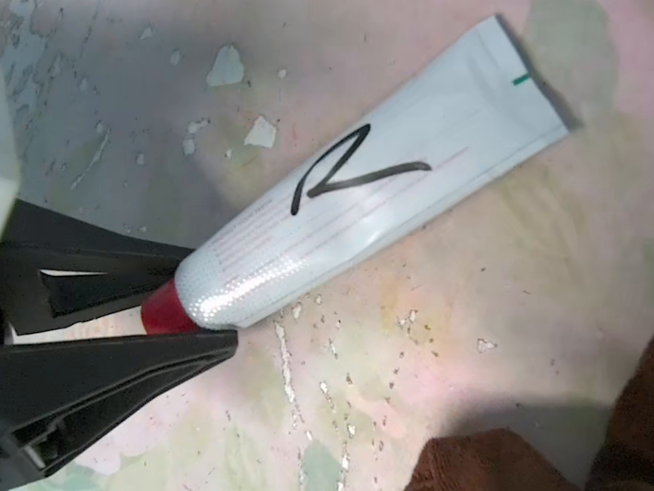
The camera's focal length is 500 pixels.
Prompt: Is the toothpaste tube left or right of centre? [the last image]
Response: Right.

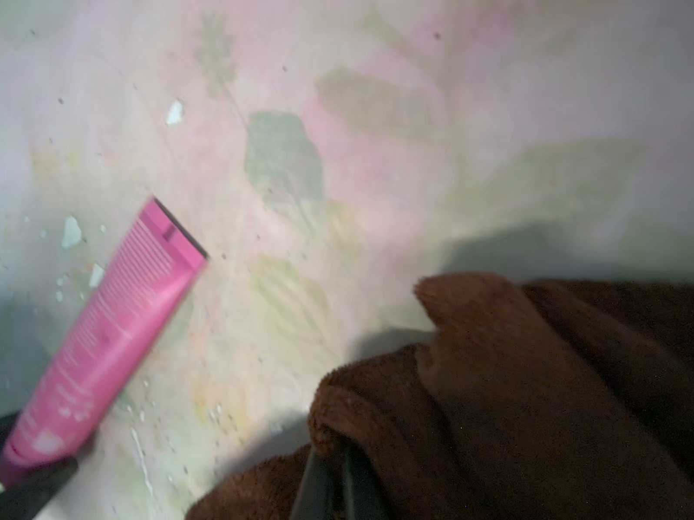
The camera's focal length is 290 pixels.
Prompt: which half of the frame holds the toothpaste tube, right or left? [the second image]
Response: Left.

